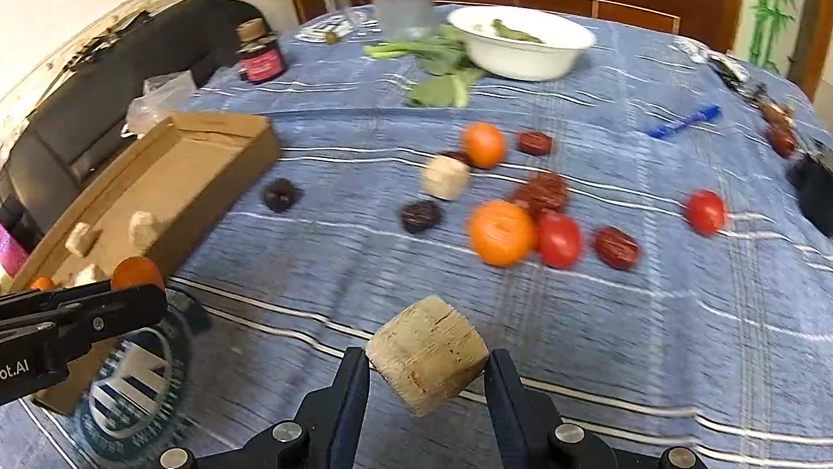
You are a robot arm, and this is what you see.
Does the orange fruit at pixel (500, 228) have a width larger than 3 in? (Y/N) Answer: N.
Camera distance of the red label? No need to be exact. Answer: 18 in.
